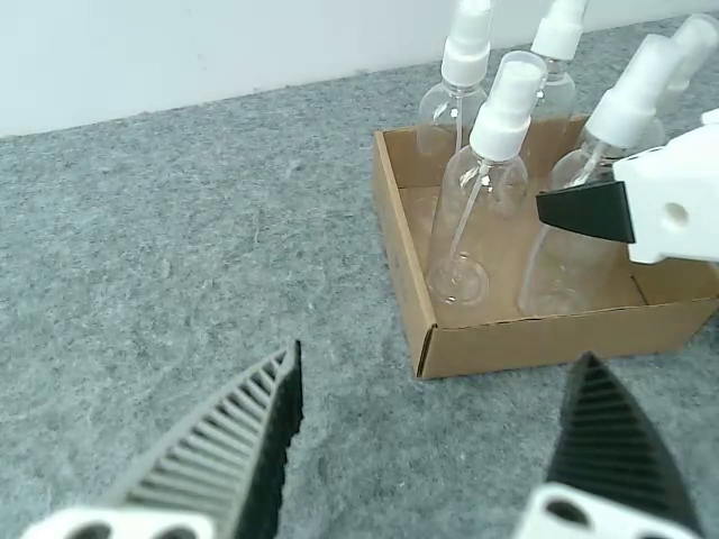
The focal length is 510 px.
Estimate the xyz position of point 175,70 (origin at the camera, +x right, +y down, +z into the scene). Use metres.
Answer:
(-0.176, -0.197, 0.490)

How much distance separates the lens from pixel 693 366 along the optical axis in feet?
0.997

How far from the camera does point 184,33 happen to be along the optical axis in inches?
18.27

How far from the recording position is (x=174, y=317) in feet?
1.111

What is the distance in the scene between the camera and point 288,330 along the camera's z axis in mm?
326

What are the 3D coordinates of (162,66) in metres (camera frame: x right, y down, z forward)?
(-0.187, -0.197, 0.484)

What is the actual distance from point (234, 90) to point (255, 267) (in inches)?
9.81

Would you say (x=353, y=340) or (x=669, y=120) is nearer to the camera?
(x=353, y=340)

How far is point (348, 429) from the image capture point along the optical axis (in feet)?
0.922

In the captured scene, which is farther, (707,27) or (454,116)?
(454,116)

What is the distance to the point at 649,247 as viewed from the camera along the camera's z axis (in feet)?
0.617

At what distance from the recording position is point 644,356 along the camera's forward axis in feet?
1.011

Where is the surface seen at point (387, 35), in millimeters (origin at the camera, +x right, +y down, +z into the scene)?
(29, -242, 515)

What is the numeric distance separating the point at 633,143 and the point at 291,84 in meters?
0.384

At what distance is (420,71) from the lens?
0.514m

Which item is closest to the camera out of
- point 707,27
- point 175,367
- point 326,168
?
point 707,27

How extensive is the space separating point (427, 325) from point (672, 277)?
16.6 centimetres

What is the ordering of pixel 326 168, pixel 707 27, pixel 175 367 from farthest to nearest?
pixel 326 168 > pixel 175 367 > pixel 707 27

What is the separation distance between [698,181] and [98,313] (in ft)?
1.118

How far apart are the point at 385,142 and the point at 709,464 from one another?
27.0 cm

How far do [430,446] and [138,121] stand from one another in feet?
1.288

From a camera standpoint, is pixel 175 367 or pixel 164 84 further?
pixel 164 84

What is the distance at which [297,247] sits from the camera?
371mm
